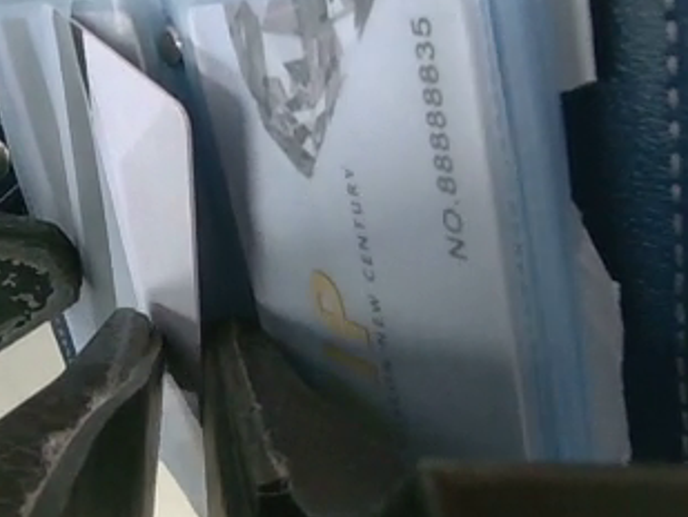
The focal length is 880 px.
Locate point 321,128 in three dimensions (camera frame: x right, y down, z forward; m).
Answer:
(-0.003, -0.016, 0.112)

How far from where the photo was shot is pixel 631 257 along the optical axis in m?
0.095

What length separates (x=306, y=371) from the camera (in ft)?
0.447

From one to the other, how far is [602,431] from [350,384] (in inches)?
1.42

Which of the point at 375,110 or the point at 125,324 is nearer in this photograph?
the point at 375,110

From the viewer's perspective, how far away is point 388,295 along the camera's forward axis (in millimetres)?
116

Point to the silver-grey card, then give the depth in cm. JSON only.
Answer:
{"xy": [148, 174], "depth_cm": 14.0}

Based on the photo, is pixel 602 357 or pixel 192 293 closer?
pixel 602 357

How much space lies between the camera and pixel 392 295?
0.115 meters

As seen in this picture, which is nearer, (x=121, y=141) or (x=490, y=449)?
(x=490, y=449)

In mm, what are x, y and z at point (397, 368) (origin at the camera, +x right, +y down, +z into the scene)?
(7, 14, 120)

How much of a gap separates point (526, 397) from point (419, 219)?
0.076ft

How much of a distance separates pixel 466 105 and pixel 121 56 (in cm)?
6.5

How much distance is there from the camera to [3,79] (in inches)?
6.80

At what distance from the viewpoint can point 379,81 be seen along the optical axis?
0.102 metres

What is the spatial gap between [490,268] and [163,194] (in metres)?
0.058

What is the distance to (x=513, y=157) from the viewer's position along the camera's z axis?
0.094 metres

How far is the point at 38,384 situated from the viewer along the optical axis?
10.08 inches
